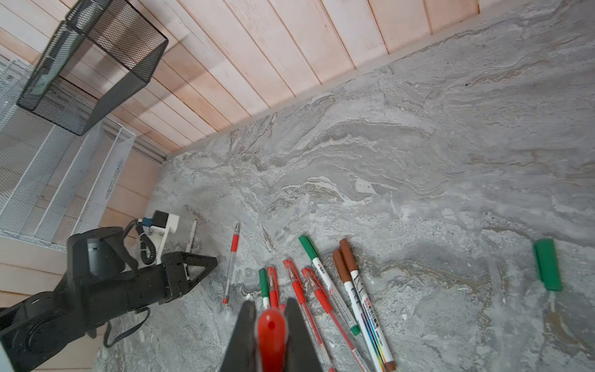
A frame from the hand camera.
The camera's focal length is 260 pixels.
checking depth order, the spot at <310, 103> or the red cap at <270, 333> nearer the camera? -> red cap at <270, 333>
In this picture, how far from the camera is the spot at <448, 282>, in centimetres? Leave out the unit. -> 30.8
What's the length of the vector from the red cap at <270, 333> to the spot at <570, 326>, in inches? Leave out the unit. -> 11.9
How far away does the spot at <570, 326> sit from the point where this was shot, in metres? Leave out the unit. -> 0.256
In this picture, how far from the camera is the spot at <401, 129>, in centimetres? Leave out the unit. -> 40.6
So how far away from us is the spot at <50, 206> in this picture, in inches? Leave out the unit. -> 21.6
